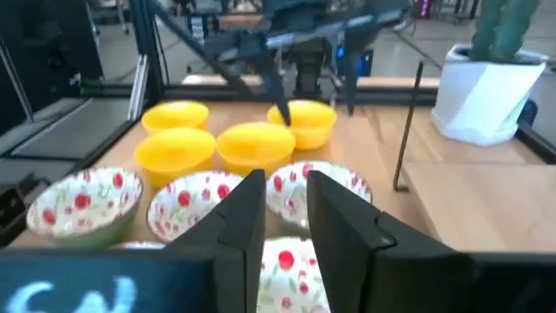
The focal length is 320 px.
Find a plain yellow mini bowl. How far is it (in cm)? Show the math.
Position in the image: (173, 114)
Opposite edges: (141, 119), (208, 113)
Span in the image = sqrt((208 - 141)^2 + (119 - 113)^2) = 67 px
True span ≈ 13.2 cm
Distance = focal length * true span / span in the image = 320 * 13.2 / 67 = 63.0 cm
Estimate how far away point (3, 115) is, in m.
2.643
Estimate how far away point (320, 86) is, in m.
0.726
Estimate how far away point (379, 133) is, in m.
0.610
